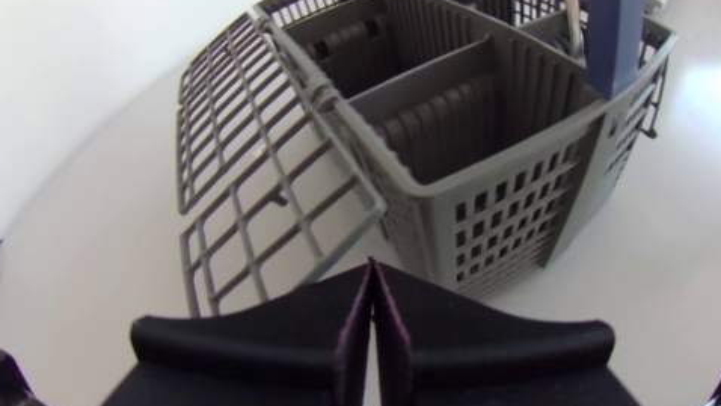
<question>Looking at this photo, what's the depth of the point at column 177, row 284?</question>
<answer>9 in</answer>
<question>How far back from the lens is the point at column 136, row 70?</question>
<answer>19 in</answer>
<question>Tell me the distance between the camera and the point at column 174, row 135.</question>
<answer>14 in</answer>
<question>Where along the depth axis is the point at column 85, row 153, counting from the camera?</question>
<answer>17 in</answer>
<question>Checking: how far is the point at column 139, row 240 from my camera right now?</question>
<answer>10 in</answer>
